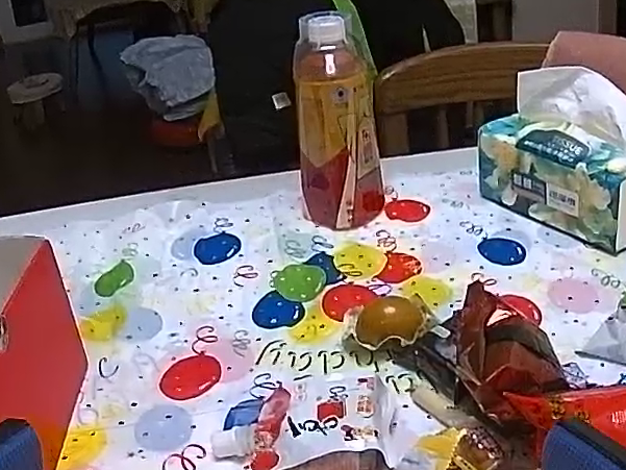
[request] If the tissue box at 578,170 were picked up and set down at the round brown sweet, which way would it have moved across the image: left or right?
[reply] Left.
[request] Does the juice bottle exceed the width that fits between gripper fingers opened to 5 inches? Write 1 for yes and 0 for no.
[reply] 0
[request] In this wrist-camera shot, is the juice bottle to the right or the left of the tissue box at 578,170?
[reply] Left.
